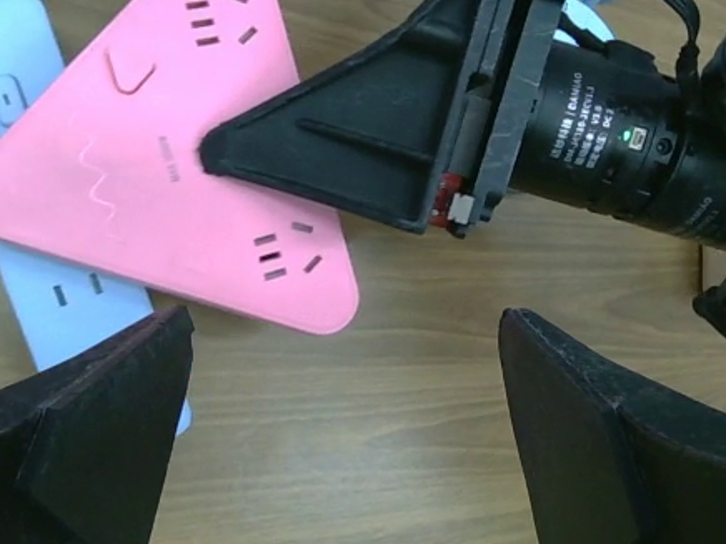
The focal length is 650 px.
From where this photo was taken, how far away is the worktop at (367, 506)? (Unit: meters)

0.311 meters

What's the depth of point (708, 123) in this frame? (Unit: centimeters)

20.5 centimeters

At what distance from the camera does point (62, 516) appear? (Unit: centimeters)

9.0 centimeters

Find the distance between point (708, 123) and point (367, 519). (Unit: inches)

8.8 inches

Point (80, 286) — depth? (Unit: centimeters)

23.1 centimeters

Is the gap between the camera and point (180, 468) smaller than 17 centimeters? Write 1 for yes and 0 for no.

0

